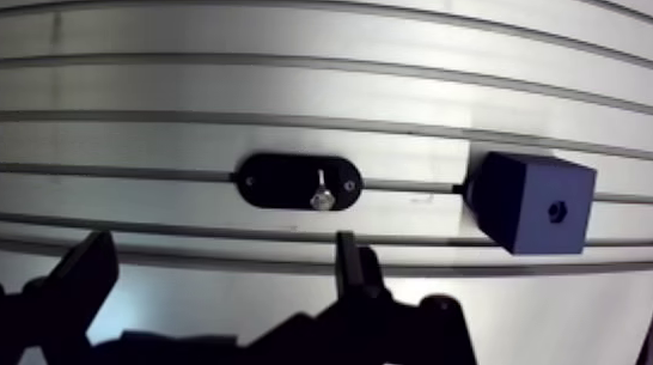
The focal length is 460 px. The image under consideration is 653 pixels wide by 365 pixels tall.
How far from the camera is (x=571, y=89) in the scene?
0.40 meters

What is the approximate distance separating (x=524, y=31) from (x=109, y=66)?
0.38 meters

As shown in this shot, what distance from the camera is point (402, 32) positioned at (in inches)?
14.59

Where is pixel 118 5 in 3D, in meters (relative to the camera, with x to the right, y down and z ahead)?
(-0.178, -0.155, 0.347)

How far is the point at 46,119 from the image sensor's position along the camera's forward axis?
0.36 m

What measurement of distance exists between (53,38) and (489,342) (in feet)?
1.69

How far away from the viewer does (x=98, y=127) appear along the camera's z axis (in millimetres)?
362

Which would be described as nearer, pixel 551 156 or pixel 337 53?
pixel 337 53

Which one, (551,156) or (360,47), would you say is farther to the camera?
(551,156)

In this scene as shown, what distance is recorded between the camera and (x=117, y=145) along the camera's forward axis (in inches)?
14.46

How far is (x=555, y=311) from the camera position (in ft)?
1.42

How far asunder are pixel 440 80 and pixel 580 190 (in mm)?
153

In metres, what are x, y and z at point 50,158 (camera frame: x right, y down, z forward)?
(-0.250, -0.023, 0.363)

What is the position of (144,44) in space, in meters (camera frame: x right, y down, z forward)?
(-0.152, -0.117, 0.352)

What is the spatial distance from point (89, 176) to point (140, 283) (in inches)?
4.21

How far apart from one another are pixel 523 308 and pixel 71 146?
0.46 m

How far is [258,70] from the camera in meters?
0.37

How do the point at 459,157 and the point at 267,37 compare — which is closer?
the point at 267,37

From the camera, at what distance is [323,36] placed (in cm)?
36.6

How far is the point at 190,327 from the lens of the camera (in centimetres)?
39.6

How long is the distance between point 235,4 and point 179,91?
0.09 m
